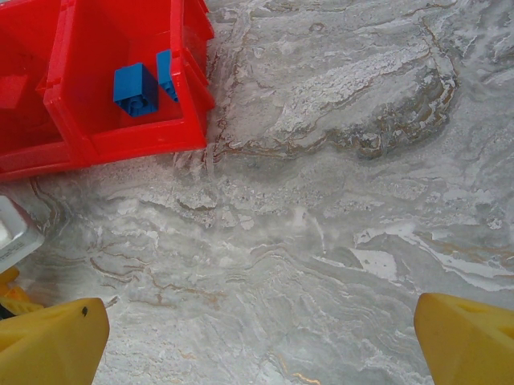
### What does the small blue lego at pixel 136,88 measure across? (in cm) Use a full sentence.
In reality, the small blue lego at pixel 136,88 is 4.2 centimeters wide.

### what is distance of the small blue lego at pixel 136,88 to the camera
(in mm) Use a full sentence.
In this image, the depth of the small blue lego at pixel 136,88 is roughly 304 millimeters.

